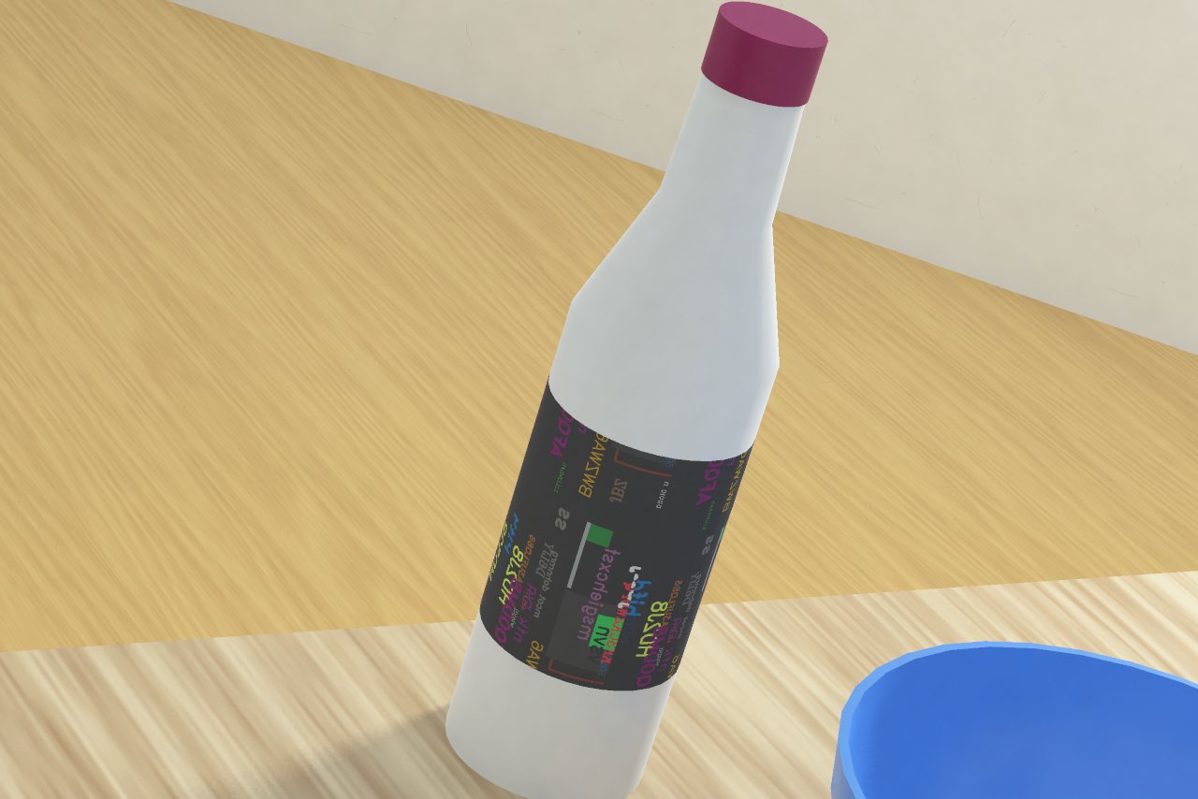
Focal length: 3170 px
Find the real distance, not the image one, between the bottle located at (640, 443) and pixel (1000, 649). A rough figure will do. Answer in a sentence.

The Euclidean distance from the bottle located at (640, 443) to pixel (1000, 649) measures 13 cm.

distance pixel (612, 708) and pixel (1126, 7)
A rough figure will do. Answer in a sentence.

Measured point to point, pixel (612, 708) and pixel (1126, 7) are 307 cm apart.

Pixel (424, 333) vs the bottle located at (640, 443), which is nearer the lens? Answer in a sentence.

The nearer to the camera, of pixel (424, 333) and the bottle located at (640, 443), is the bottle located at (640, 443).

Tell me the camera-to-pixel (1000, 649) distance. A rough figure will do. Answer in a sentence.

Looking through the camera, pixel (1000, 649) is about 91 cm away.

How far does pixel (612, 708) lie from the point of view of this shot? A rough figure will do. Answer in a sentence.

The range from the camera to pixel (612, 708) is 89 cm.

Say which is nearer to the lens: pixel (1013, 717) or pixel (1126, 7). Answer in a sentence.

Comparing how far pixel (1013, 717) and pixel (1126, 7) are from the camera, the nearer is pixel (1013, 717).

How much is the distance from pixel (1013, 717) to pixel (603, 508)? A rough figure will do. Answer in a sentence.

Between pixel (1013, 717) and pixel (603, 508), the distance is 15 cm.

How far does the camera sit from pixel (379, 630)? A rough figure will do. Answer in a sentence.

From the lens, pixel (379, 630) is about 96 cm away.

